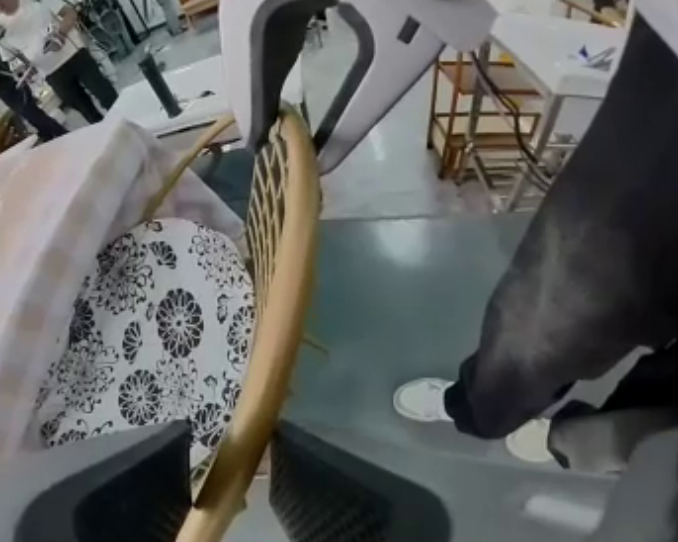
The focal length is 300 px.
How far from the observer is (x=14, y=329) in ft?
0.61

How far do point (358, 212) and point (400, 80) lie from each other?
1354 mm

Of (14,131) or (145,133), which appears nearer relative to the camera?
(145,133)

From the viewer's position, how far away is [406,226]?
102.0cm

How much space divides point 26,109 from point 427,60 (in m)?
3.78

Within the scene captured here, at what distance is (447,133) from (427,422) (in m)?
1.16

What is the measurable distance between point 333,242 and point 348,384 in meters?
0.46

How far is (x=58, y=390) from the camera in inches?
9.47

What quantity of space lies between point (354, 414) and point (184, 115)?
91.8 cm

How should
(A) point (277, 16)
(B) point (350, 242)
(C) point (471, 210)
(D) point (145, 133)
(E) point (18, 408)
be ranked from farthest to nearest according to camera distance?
(C) point (471, 210), (B) point (350, 242), (D) point (145, 133), (E) point (18, 408), (A) point (277, 16)

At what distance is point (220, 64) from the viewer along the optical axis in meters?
0.86

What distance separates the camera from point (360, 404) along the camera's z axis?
761 millimetres

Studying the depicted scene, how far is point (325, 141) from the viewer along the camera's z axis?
15.5 centimetres

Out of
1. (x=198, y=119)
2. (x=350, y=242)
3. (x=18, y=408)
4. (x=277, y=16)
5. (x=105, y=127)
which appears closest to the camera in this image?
(x=277, y=16)

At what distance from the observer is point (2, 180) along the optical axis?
334 mm

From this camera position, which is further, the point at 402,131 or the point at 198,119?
the point at 402,131

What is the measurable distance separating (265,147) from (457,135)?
4.548ft

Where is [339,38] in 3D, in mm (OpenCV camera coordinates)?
(144, -2246, 2583)

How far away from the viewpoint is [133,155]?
1.185 feet

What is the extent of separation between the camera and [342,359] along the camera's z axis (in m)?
0.82

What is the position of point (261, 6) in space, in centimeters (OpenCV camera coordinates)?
(-2.6, -12.5, 11.3)

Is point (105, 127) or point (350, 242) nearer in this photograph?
point (105, 127)

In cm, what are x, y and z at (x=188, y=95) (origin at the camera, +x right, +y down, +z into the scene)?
(-46.2, -60.1, 82.7)
